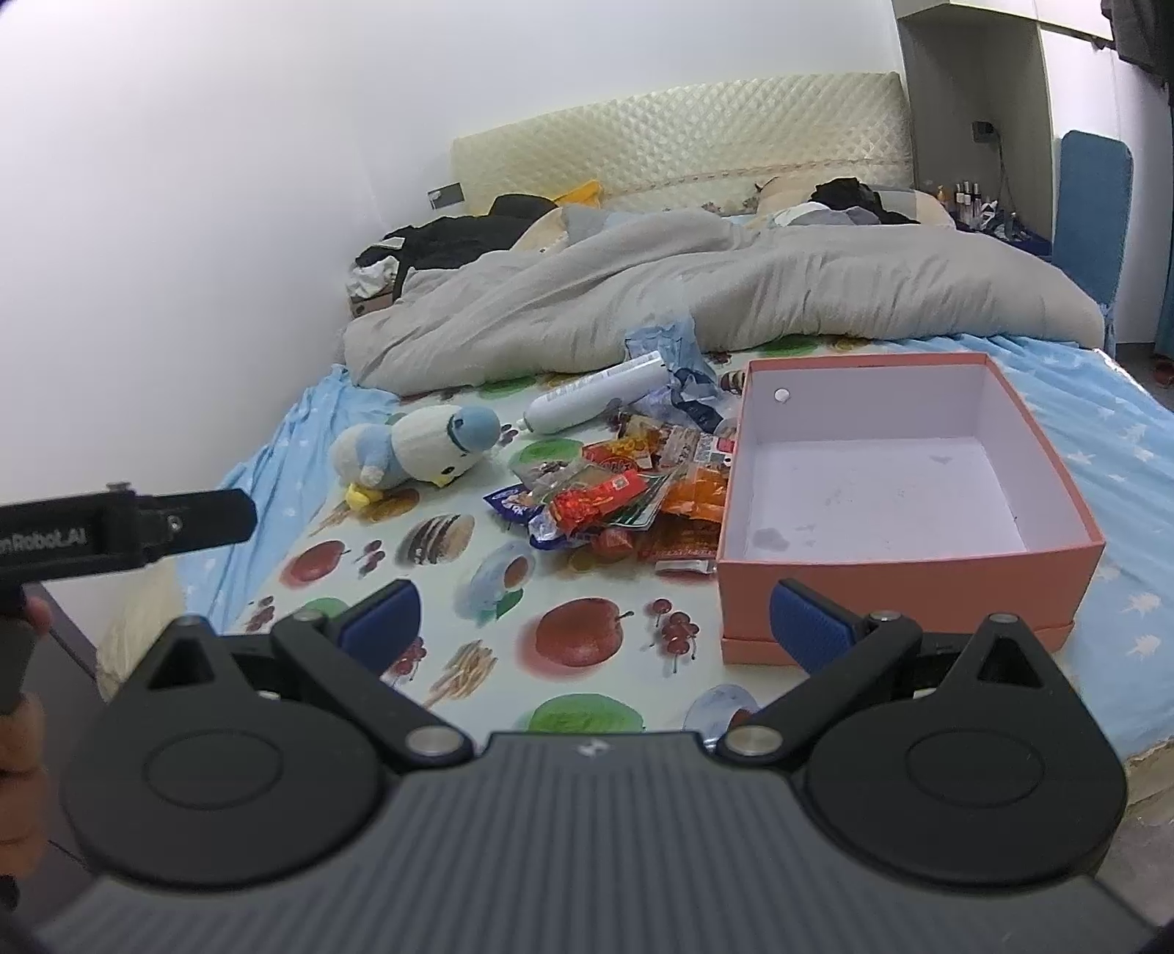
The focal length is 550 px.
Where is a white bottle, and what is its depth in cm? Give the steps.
Position in the image: (585, 398)
Opposite edges: (518, 426), (666, 365)
Span in the image = √((666 - 518)² + (426 - 365)²) = 160 px
True span ≈ 23.5 cm
Depth = focal length · true span / span in the image = 550 · 23.5 / 160 = 80.8 cm
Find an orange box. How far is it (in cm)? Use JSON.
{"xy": [890, 481], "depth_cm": 56.2}
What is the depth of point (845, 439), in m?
0.64
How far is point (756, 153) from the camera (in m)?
1.76
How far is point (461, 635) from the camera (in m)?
0.51
